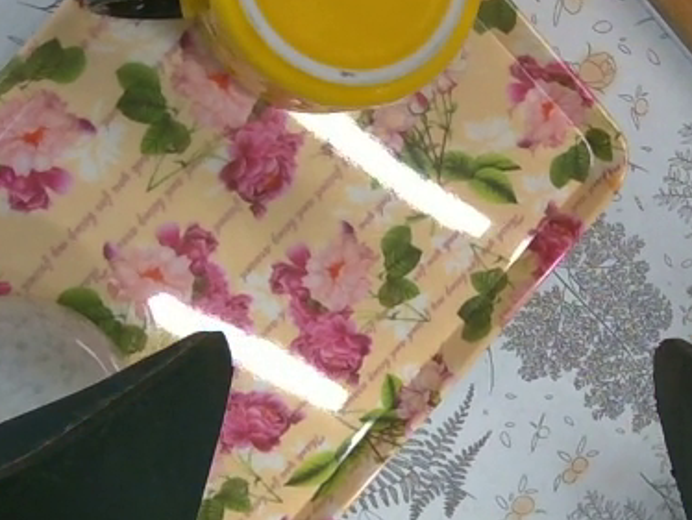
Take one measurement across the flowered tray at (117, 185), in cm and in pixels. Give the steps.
Actual size ≈ 21.1 cm
Edge pixels: (30, 43), (439, 394)
Size in the image = √((439 − 30)² + (394 − 43)²) = 539 px
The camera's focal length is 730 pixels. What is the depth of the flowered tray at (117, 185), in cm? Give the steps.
Distance = focal length × actual size ÷ size in the image = 730 × 21.1 ÷ 539 = 28.6 cm
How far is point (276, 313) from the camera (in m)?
0.307
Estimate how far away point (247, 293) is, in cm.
30.1
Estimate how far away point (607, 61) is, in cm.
33.5
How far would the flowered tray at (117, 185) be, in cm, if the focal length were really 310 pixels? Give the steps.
Distance = focal length × actual size ÷ size in the image = 310 × 21.1 ÷ 539 = 12.1 cm
